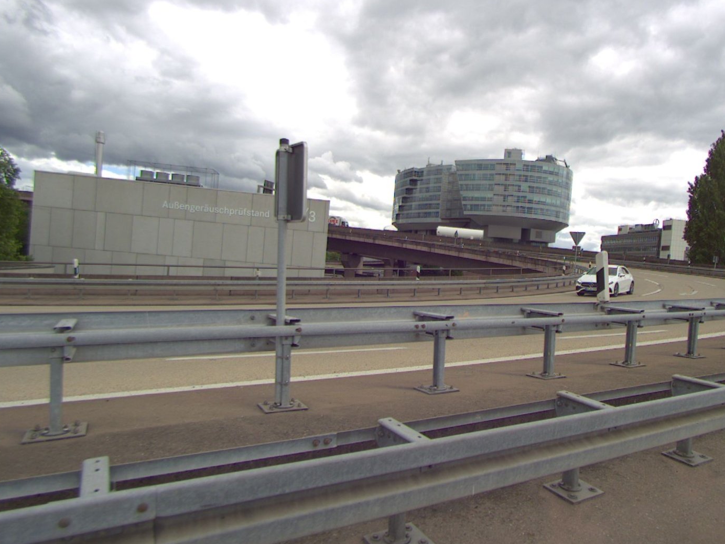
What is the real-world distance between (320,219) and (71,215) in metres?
28.9

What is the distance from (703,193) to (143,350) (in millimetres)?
60635

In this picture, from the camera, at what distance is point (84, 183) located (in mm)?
63428

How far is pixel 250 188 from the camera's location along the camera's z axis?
65.0m

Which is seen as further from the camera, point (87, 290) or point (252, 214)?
point (252, 214)

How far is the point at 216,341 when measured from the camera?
3.78m

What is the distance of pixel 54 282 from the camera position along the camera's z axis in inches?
634

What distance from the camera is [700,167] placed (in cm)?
5191

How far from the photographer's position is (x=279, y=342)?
11.8 feet

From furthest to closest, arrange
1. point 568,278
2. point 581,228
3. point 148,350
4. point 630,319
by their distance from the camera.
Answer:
point 581,228 > point 568,278 > point 630,319 > point 148,350

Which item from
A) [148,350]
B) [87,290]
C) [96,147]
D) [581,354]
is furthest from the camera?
[96,147]

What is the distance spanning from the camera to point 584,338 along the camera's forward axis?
26.6 feet

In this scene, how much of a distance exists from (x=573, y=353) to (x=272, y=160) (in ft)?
14.2

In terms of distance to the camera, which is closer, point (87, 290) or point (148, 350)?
point (148, 350)

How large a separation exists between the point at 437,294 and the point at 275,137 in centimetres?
1840

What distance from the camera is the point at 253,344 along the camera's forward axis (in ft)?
12.8

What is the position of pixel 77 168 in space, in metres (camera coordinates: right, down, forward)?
(-37.48, -13.18, 71.18)

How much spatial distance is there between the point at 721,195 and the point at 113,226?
223 feet

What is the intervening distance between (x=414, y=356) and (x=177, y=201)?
207 ft

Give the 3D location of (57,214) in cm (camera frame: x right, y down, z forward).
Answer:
(-3562, -643, 6341)

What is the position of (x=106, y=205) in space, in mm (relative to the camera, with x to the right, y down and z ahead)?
(-30271, -7600, 63753)

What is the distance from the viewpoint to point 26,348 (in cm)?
303

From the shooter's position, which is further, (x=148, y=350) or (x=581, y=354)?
(x=581, y=354)
